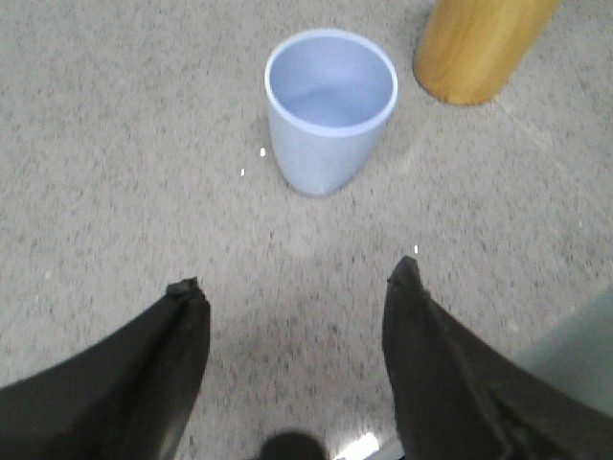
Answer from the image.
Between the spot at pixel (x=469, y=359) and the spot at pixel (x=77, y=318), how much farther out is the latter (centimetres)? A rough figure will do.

The spot at pixel (x=77, y=318) is farther by 23 cm.

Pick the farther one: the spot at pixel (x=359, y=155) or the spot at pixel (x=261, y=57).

The spot at pixel (x=261, y=57), by depth.

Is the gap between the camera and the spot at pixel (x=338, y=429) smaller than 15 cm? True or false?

false

